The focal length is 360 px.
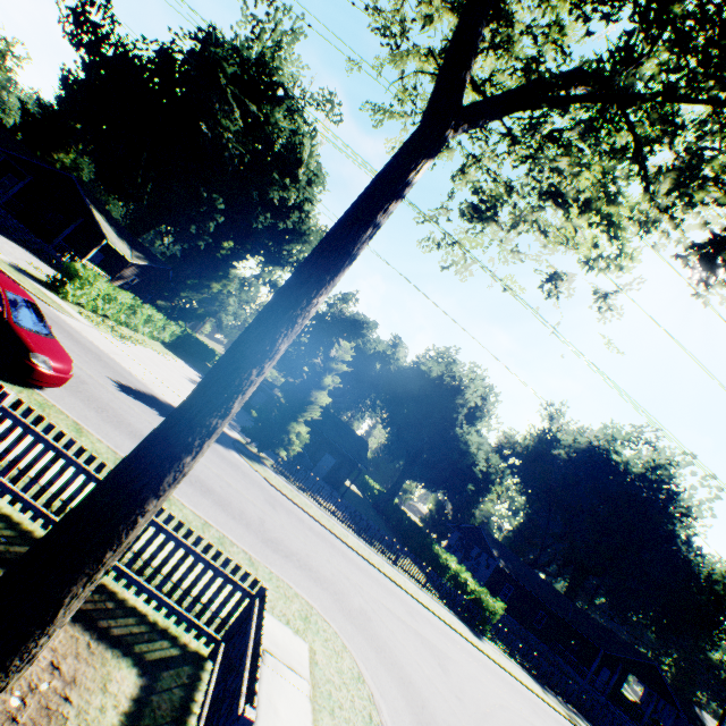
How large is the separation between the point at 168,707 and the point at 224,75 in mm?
40337

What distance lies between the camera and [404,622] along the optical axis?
14.5 m

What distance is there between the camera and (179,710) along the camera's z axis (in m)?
4.62

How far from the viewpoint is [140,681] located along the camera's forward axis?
15.1 ft

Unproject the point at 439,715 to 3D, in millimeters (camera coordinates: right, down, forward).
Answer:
(2027, 9324, 9609)

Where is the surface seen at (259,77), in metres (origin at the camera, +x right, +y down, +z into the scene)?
(-9.56, -26.28, 33.44)

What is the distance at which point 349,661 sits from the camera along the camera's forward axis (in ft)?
27.9

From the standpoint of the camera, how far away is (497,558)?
3803cm

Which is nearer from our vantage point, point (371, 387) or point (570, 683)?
point (570, 683)

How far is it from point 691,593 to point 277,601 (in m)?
67.7

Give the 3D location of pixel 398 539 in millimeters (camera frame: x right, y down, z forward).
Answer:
(3651, 18025, 37094)

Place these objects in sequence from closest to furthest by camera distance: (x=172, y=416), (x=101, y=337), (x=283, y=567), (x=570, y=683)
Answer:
(x=172, y=416) < (x=283, y=567) < (x=101, y=337) < (x=570, y=683)

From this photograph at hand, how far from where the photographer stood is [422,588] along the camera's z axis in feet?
74.8

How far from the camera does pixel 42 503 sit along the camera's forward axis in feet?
19.6

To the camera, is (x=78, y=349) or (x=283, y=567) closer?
(x=283, y=567)

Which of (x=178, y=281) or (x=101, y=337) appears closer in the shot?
(x=101, y=337)

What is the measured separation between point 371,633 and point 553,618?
39472 mm

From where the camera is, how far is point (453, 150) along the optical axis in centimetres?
1151

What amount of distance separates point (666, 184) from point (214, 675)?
985 cm

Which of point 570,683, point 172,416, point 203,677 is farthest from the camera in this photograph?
point 570,683

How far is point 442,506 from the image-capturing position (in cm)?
6588

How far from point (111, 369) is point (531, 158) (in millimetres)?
18082

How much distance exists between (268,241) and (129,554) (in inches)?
1993
